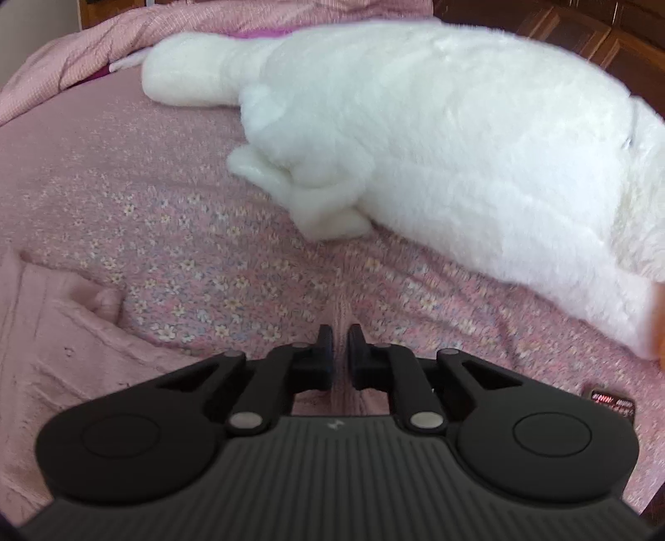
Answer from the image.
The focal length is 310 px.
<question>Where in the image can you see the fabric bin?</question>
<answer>This image doesn't seem to have a fabric bin in it.</answer>
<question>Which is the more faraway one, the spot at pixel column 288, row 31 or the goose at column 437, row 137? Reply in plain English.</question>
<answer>When the spot at pixel column 288, row 31 and the goose at column 437, row 137 are compared by camera distance, the farther is the spot at pixel column 288, row 31.</answer>
